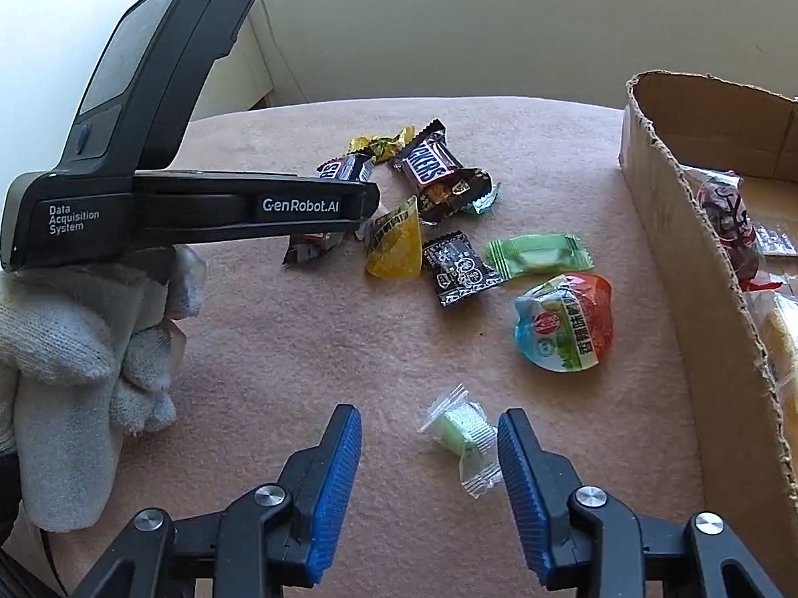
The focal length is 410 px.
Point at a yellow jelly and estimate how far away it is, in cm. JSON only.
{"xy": [395, 242], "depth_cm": 18.6}
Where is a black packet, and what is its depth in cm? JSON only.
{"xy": [458, 268], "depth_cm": 17.5}
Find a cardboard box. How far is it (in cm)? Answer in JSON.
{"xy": [690, 239], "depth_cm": 11.6}
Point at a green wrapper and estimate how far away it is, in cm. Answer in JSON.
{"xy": [540, 252], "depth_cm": 17.9}
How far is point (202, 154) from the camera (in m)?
0.317
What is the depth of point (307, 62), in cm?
66.1
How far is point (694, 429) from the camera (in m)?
0.126
